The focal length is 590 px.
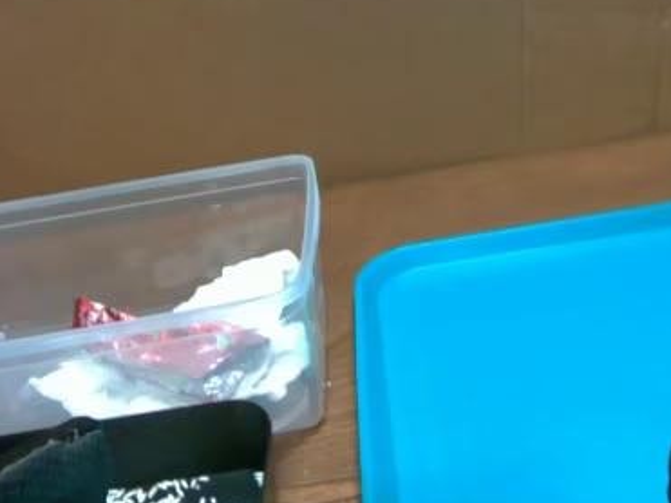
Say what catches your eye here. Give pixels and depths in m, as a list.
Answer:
- black tray [176, 440]: 0.309 m
- red wrapper [176, 351]: 0.290 m
- flat teal tray [590, 368]: 0.330 m

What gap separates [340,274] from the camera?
47.9 cm

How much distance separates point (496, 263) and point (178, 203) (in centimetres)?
24.2

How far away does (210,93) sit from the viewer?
1.949 ft

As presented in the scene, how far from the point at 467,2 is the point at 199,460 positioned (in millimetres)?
451

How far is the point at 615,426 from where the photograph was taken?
291 mm

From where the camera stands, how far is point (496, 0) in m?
0.534

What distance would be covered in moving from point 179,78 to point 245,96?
0.064 m

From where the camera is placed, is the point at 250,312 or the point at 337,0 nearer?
the point at 250,312

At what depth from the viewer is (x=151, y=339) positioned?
0.284m

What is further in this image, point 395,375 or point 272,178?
point 272,178

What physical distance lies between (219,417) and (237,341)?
4.3 centimetres

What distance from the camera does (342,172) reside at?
0.635m

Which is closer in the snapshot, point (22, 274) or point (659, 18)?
point (22, 274)

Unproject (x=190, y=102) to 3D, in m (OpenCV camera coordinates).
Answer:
(-0.143, -0.149, 0.601)

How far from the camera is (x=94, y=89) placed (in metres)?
0.599

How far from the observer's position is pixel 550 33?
549mm

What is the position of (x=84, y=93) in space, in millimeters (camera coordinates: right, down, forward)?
(-247, -157, 603)
